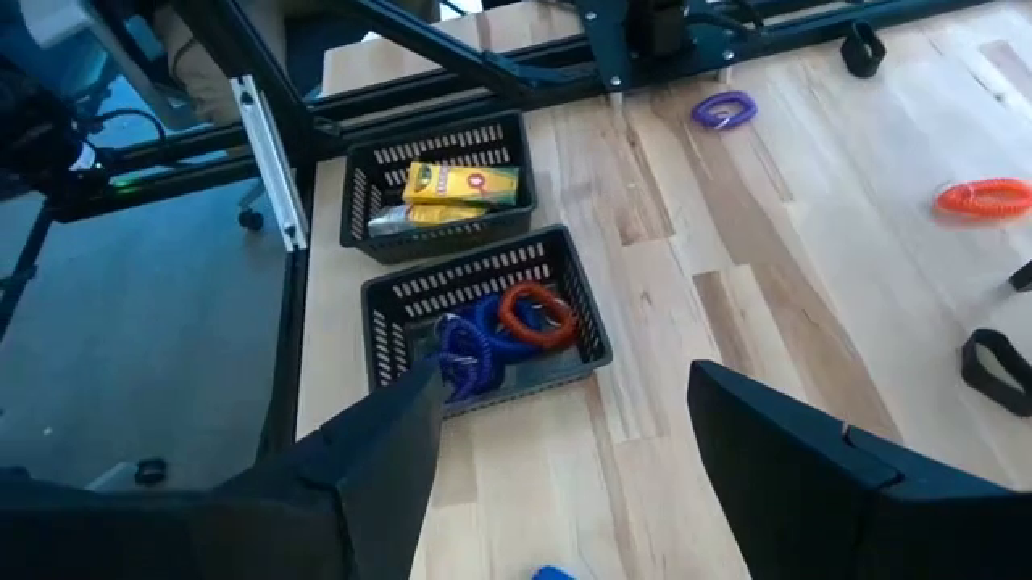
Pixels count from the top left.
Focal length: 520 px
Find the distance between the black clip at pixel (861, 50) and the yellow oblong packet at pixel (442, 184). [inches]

Roughly 15.7 in in a straight line.

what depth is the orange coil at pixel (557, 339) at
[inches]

Its depth is about 14.9 in.

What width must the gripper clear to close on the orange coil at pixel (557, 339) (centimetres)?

About 4.2 cm.

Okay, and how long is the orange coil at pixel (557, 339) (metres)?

0.061 m, roughly.

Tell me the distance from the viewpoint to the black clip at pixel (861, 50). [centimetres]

About 47.1 cm from the camera.

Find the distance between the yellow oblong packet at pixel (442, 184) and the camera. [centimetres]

It's about 44.6 cm away.

